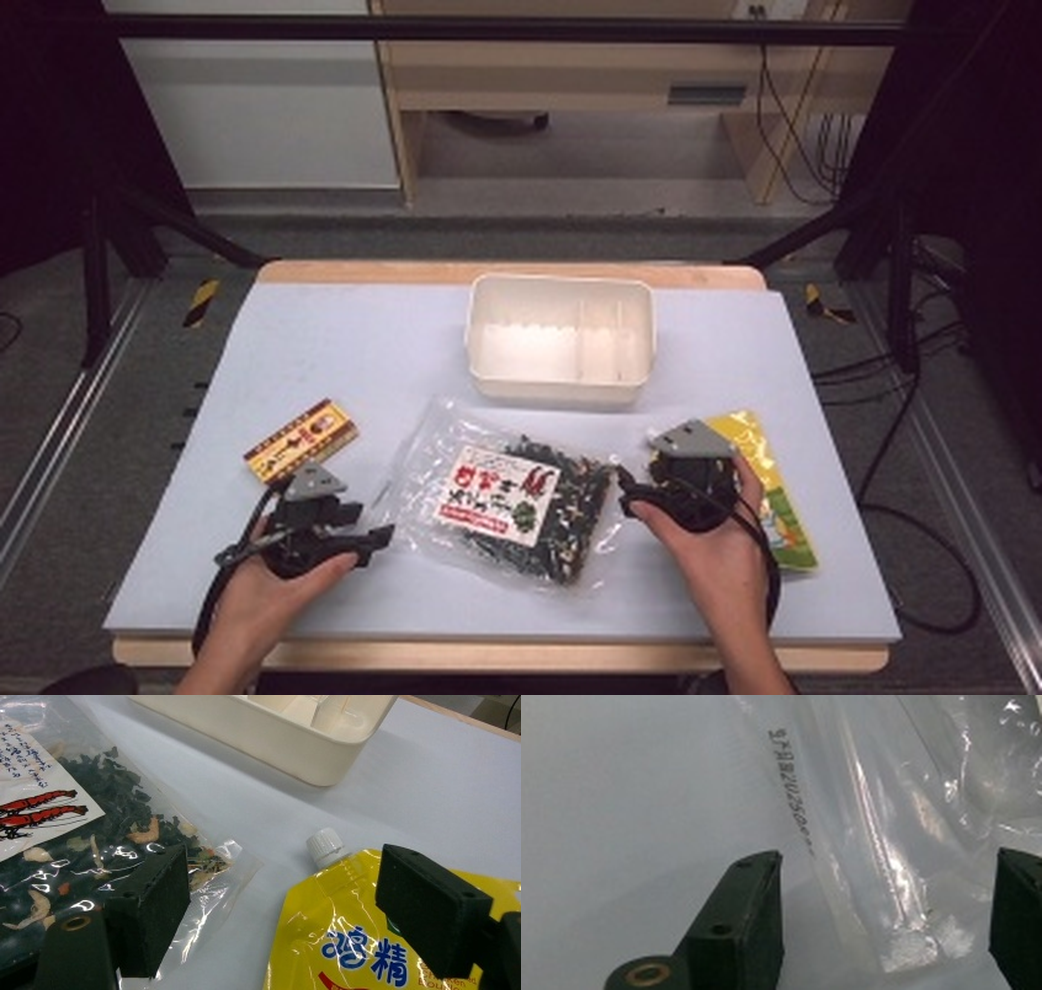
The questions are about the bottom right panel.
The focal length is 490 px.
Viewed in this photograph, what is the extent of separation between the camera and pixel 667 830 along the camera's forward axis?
0.125m

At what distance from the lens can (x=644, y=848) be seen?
0.402 feet

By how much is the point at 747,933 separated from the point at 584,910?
0.059 m

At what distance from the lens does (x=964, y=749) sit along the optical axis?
139 mm

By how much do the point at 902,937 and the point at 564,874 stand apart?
8.1cm

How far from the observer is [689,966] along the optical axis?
69 millimetres

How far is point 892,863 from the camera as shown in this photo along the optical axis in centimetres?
12.3

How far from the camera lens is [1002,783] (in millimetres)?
134

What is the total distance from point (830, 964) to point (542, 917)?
66 mm

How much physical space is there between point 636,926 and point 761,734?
62mm

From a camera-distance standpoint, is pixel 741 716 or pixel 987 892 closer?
pixel 987 892

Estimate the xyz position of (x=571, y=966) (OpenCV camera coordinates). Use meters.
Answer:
(-0.045, 0.027, 0.109)

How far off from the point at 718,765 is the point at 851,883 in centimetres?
4.8

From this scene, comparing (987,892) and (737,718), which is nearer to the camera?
(987,892)

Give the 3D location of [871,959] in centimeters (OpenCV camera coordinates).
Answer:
(2.1, 2.8, 11.1)

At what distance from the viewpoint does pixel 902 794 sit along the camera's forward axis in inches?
5.19

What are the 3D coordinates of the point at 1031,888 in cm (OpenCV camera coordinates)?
(4.2, 0.8, 7.6)

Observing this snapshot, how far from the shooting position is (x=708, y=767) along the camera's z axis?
0.439 feet

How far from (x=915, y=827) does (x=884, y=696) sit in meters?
0.046

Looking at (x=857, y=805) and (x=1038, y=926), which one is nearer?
(x=1038, y=926)

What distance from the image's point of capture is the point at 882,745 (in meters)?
0.139

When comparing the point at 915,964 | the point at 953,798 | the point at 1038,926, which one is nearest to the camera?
the point at 1038,926

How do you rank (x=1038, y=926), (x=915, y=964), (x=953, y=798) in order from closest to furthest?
(x=1038, y=926), (x=915, y=964), (x=953, y=798)
